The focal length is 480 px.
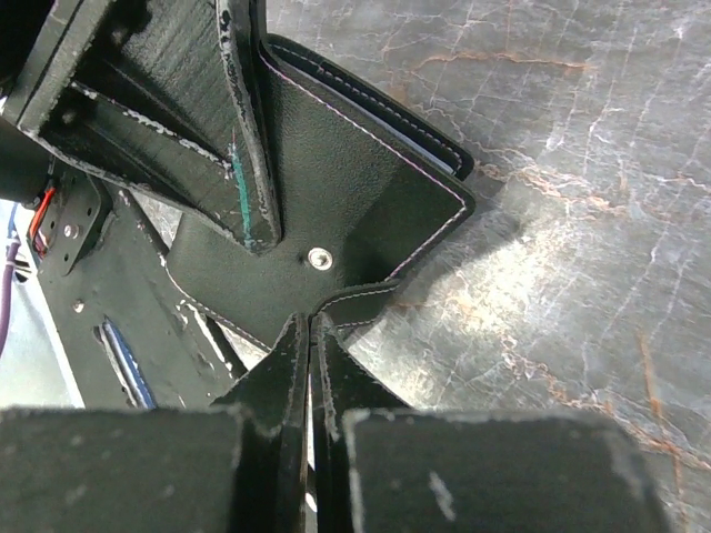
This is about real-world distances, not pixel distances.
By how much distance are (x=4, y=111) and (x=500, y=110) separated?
0.150 metres

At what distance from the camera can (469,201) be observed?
14.3 cm

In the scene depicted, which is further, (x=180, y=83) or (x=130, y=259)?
(x=130, y=259)

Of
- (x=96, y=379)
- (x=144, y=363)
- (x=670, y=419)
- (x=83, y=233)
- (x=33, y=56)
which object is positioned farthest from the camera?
(x=83, y=233)

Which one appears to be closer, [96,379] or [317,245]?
[317,245]

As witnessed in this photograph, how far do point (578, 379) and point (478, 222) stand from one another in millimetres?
58

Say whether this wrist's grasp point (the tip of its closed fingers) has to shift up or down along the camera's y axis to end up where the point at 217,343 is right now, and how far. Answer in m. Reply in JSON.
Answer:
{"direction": "down", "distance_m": 0.022}

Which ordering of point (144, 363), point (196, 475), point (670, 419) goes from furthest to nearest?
point (144, 363)
point (670, 419)
point (196, 475)

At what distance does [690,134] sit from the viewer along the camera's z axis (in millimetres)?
138

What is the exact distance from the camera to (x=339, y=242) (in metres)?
0.158

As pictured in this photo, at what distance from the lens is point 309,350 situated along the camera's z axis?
111 mm

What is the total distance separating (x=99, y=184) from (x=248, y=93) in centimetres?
23.9

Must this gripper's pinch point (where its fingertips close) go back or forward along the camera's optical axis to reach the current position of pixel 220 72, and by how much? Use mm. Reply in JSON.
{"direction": "back", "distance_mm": 25}

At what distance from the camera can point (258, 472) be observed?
4.5 centimetres

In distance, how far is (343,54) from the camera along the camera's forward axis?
21.3 centimetres

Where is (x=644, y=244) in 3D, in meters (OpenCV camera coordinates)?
(0.080, -0.006, 0.140)

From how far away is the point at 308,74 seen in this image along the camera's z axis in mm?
133

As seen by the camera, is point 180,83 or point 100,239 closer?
point 180,83

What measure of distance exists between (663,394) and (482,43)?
0.127m

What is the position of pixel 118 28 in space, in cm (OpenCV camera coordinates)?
(-5.8, -5.9, 11.3)

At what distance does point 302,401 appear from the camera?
83 millimetres

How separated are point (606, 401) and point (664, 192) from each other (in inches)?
2.37

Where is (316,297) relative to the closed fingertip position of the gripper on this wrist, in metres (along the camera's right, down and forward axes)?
(0.000, -0.006, 0.024)

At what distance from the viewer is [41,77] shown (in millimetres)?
110

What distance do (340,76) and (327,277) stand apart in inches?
2.56

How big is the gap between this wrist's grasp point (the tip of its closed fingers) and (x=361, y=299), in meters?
0.027

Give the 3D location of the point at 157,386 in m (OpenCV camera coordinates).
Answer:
(-0.110, 0.067, 0.258)
